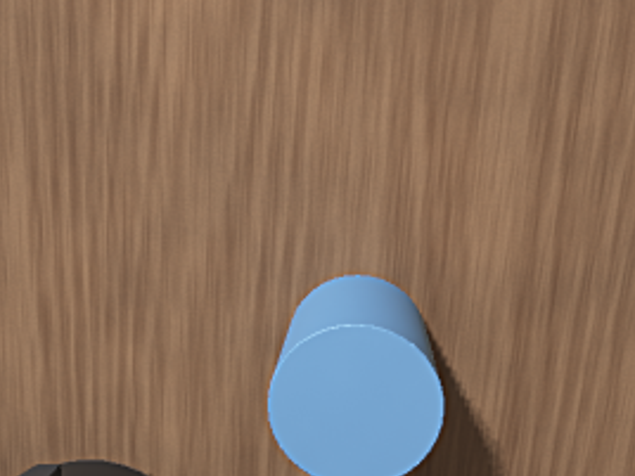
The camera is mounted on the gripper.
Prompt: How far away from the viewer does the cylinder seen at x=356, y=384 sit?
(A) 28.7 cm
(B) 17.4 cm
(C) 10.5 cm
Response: B

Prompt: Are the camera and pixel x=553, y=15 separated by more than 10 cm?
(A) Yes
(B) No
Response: A

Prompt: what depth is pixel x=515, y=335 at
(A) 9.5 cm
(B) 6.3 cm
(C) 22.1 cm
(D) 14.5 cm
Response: C

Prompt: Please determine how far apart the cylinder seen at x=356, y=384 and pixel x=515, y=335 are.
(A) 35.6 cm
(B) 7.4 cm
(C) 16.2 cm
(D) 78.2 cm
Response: B

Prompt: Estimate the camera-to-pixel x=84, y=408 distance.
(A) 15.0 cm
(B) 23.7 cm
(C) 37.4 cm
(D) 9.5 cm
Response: B

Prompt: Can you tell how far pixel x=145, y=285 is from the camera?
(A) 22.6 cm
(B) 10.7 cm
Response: A

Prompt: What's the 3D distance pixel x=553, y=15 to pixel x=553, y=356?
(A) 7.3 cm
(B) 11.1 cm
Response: B

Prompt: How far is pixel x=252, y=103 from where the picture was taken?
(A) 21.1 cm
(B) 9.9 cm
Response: A

